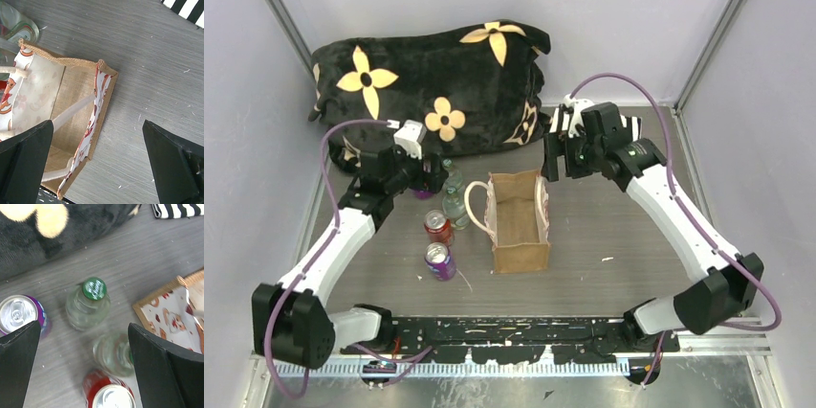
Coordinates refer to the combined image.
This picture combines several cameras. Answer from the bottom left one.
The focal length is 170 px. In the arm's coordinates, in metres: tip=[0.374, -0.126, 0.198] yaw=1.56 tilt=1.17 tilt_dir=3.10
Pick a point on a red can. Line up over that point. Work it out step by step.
Red can: pixel (108, 395)
Where the gripper would land: (77, 341)
Offset right in the image ≈ 0.038 m
Offset up in the image ≈ -0.074 m
Image right, in the arm's axes = (cos(yaw), sin(yaw)) = (cos(1.56), sin(1.56)) = (0.011, 1.000)
Image up, in the arm's axes = (-sin(yaw), cos(yaw)) = (-1.000, 0.011)
Move = offset right · image right + offset up · image up = 0.038 · (0.011, 1.000) + (-0.074) · (-1.000, 0.011) = (0.074, 0.037) m
New position = tip + move = (0.374, -0.126) + (0.074, 0.037) = (0.448, -0.089) m
Distance to move = √(0.074² + 0.037²) = 0.083 m
Lined up to begin with (within 0.02 m)? 0.083 ≥ 0.02, so no
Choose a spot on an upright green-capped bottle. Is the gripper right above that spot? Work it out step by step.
Upright green-capped bottle: pixel (88, 304)
Where the gripper would land: (77, 341)
Offset right in the image ≈ 0.009 m
Offset up in the image ≈ 0.031 m
Image right, in the arm's axes = (cos(yaw), sin(yaw)) = (cos(1.56), sin(1.56)) = (0.011, 1.000)
Image up, in the arm's axes = (-sin(yaw), cos(yaw)) = (-1.000, 0.011)
Move = offset right · image right + offset up · image up = 0.009 · (0.011, 1.000) + 0.031 · (-1.000, 0.011) = (-0.031, 0.009) m
New position = tip + move = (0.374, -0.126) + (-0.031, 0.009) = (0.343, -0.117) m
Distance to move = √((-0.031)² + 0.009²) = 0.032 m
Lined up (within 0.02 m)? 0.032 ≥ 0.02, so no
